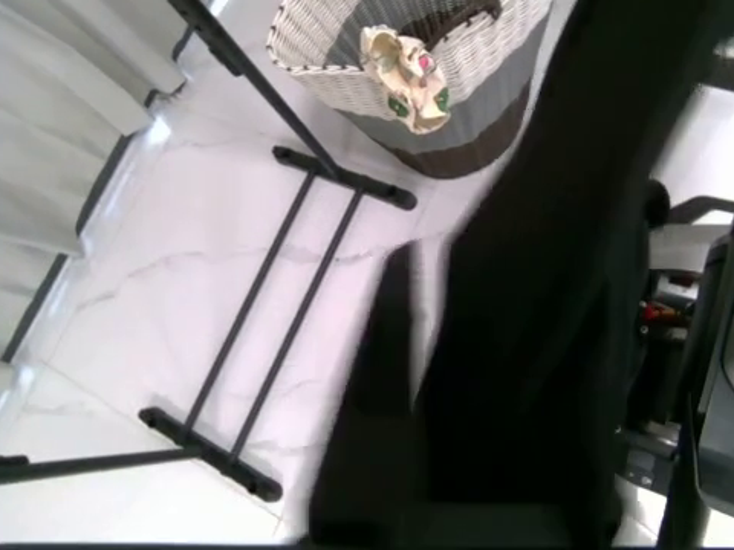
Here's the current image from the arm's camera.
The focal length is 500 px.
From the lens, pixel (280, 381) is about 45.1 inches away.
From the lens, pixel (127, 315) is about 52.2 inches away.
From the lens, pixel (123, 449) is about 48.3 inches away.
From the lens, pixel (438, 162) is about 41.4 inches away.
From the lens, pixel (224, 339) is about 48.1 inches away.
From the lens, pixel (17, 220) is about 50.9 inches away.
